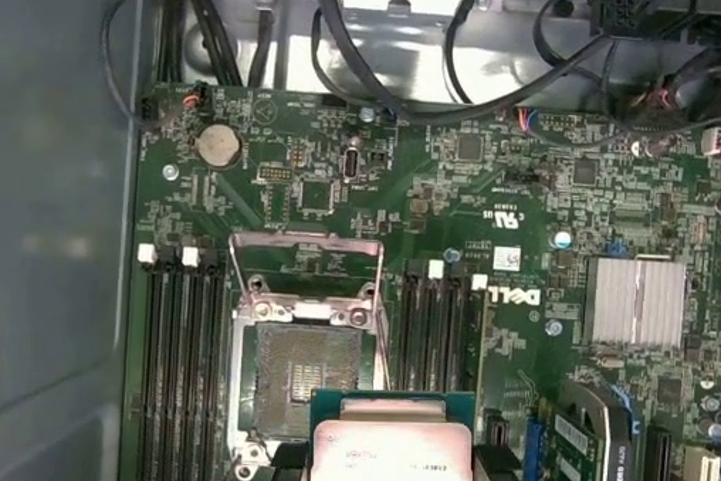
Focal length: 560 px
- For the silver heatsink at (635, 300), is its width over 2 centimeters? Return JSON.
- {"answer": true}
